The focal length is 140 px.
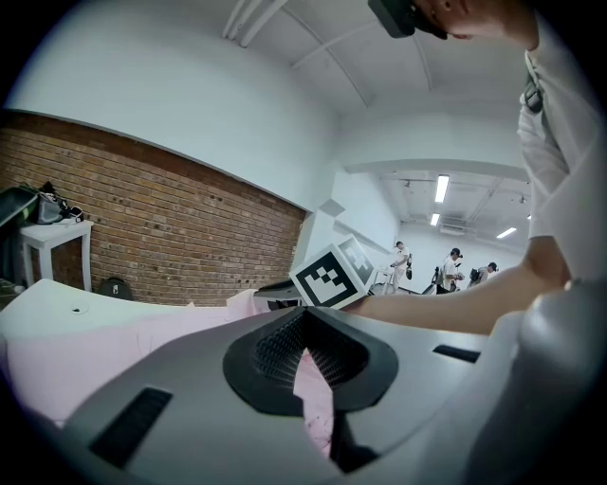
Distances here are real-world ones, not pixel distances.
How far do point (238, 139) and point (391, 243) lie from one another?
5796 millimetres

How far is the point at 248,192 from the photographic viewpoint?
133.1 centimetres

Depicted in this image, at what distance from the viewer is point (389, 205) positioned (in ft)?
13.713

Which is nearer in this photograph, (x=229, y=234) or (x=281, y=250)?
(x=229, y=234)

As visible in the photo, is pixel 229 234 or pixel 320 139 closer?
pixel 229 234

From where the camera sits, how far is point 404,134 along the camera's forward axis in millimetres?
1210

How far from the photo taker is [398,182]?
3.218m

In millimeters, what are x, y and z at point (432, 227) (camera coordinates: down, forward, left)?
(-408, 4486, -5049)

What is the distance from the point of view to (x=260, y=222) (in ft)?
4.849

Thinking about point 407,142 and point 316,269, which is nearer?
point 316,269

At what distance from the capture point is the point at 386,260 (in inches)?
215.94

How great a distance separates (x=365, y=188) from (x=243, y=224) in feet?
8.446

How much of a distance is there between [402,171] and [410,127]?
1.893m

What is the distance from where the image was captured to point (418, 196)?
11.621ft

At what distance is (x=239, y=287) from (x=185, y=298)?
55.4 centimetres

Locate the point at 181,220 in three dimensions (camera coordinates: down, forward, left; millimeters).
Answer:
(-147, 958, 992)

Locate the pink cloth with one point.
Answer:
(313,392)

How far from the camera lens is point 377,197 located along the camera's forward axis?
3.327 m
